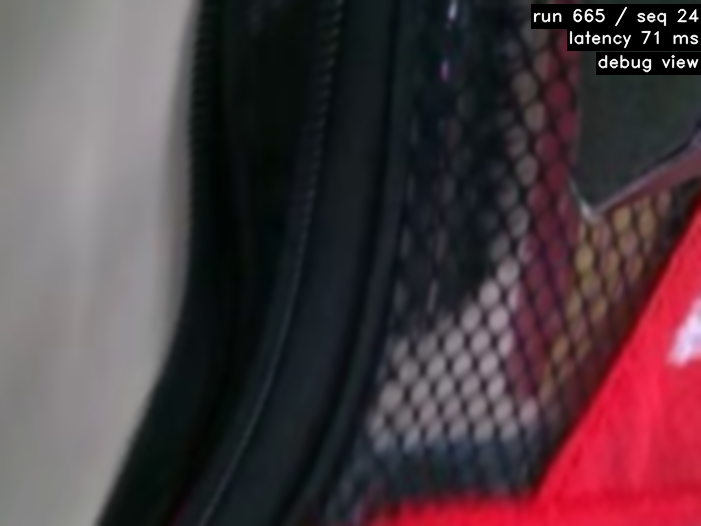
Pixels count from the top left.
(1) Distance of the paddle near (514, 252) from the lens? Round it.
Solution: About 0.13 m
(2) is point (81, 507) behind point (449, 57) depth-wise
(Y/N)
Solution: Y
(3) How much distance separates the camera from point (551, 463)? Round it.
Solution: About 0.14 m
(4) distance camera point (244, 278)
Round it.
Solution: About 0.12 m
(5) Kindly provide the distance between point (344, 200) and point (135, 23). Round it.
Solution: About 0.04 m
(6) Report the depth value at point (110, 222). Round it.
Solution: About 0.14 m
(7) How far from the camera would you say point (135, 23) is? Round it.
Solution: About 0.13 m
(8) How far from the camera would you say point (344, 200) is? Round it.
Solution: About 0.12 m
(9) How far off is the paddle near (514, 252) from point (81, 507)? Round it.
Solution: About 0.07 m
